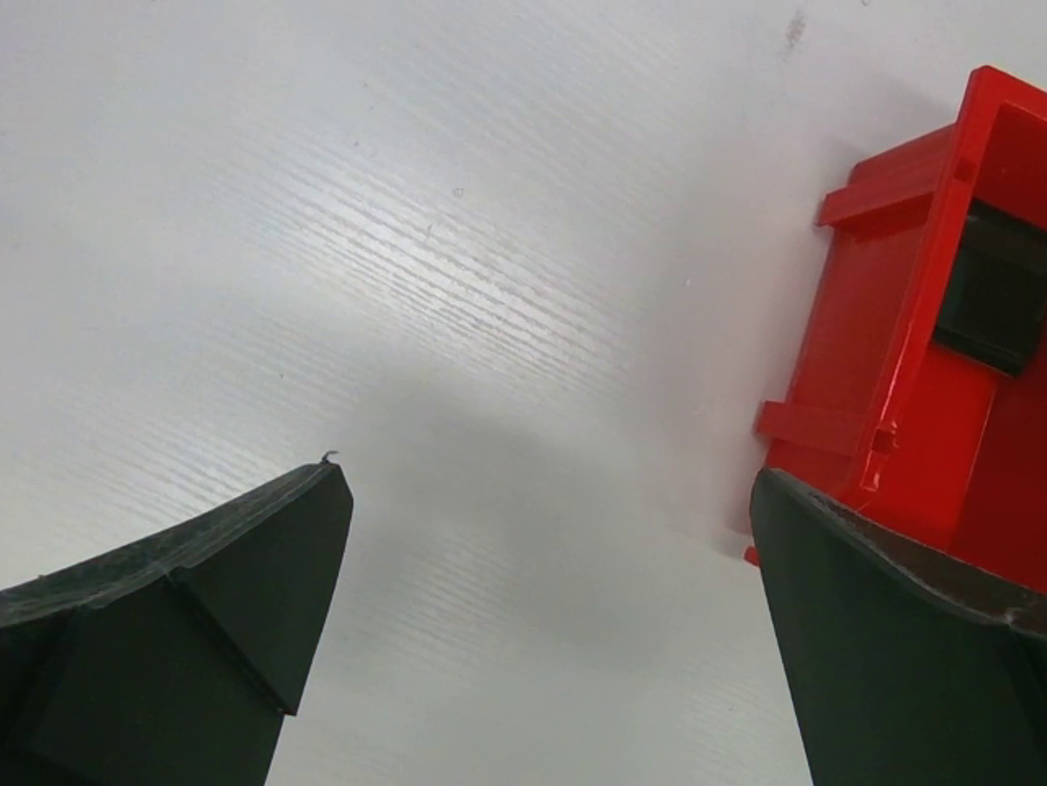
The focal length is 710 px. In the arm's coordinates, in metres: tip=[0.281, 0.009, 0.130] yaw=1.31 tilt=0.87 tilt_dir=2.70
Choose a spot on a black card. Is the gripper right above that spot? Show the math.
Black card: at (998, 287)
Where the gripper would land: (492, 432)
Gap right in the image ≈ 0.201 m
Gap up in the image ≈ 0.058 m
Image right, in the arm's axes = (cos(yaw), sin(yaw)) = (cos(1.31), sin(1.31)) = (0.258, 0.966)
Image up, in the arm's axes = (-sin(yaw), cos(yaw)) = (-0.966, 0.258)
Move = gap right * image right + gap up * image up = 0.201 * (0.258, 0.966) + 0.058 * (-0.966, 0.258) = (-0.004, 0.209) m
New position = tip + move = (0.281, 0.009) + (-0.004, 0.209) = (0.277, 0.218) m
Distance to move = sqrt((-0.004)^2 + 0.209^2) = 0.209 m
Lined up (within 0.02 m)? 0.209 >= 0.02, so no
